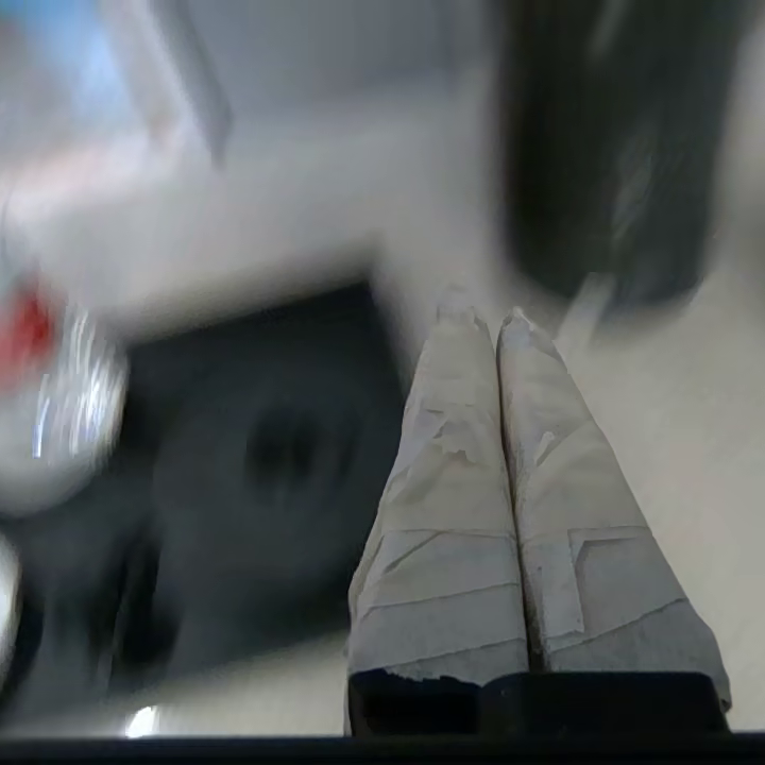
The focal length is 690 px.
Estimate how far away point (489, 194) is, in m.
0.482
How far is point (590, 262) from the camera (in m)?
0.342
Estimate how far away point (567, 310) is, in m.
0.381
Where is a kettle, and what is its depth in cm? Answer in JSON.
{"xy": [612, 158], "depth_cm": 29.4}
